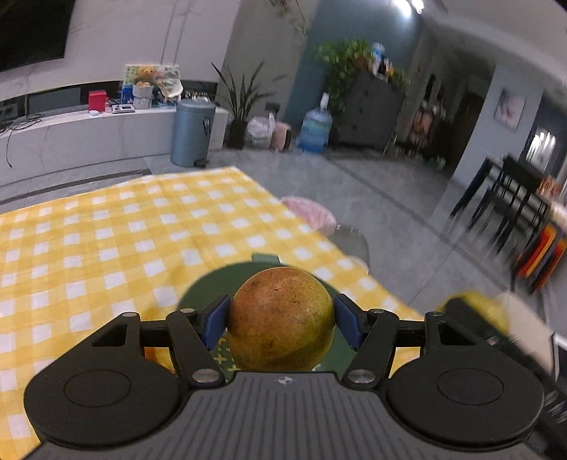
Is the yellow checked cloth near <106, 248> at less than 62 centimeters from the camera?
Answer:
yes
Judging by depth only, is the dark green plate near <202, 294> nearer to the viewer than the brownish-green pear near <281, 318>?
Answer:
no
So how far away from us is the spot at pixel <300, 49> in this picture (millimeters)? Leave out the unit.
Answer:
1979
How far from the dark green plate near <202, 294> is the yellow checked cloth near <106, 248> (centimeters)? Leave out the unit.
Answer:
21.9
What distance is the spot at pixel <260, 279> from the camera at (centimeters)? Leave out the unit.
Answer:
13.0
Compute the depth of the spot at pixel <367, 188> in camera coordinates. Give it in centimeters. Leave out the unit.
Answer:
206.8
